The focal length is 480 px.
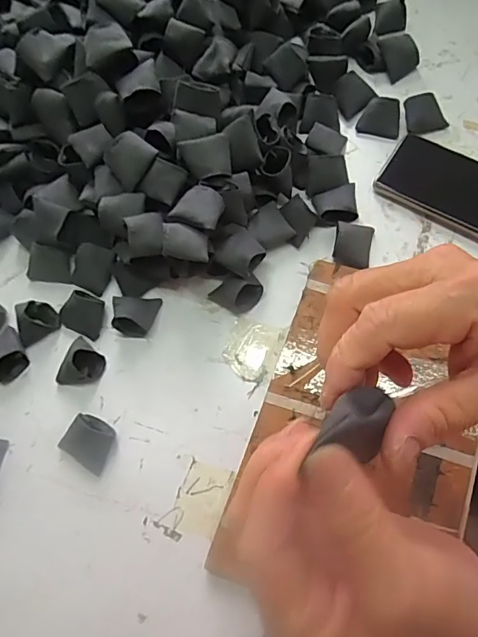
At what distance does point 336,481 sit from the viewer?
15.2 cm

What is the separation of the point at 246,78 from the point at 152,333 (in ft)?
0.932

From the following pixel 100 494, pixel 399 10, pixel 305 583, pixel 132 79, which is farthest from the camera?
pixel 399 10

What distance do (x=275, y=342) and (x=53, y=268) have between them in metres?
0.231

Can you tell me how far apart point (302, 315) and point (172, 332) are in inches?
4.85

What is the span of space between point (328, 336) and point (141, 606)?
321mm

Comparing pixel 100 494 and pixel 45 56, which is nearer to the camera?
pixel 100 494

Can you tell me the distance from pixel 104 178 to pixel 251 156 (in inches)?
5.30

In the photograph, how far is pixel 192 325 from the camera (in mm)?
468

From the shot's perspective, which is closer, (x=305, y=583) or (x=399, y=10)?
(x=305, y=583)

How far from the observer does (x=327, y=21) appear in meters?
0.536

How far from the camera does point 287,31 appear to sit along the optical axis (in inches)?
21.08

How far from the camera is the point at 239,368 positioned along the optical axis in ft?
1.449

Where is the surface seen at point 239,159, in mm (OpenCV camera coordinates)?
(7, -145, 455)

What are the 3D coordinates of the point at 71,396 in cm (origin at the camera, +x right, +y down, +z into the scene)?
(-14.1, 7.1, 47.2)

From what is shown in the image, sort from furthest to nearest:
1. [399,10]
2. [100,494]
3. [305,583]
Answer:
1. [399,10]
2. [100,494]
3. [305,583]

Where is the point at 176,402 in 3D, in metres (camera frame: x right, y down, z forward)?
(-0.049, 0.075, 0.445)

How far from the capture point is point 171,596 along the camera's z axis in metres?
0.391

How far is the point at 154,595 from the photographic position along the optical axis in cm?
39.5

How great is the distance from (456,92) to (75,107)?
38.3 centimetres

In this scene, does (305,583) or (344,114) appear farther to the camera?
(344,114)

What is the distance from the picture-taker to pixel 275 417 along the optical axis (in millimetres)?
405

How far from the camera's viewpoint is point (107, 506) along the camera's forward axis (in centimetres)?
42.9
